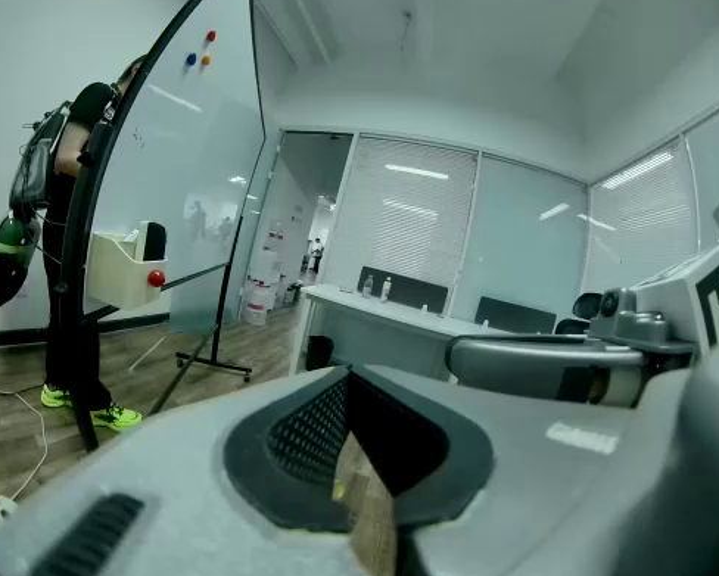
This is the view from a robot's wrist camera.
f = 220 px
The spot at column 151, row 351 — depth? It's 1.28 meters away.
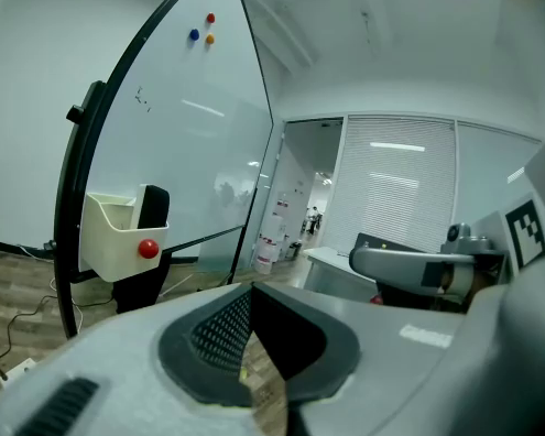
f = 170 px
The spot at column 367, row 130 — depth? It's 1.68 meters away.
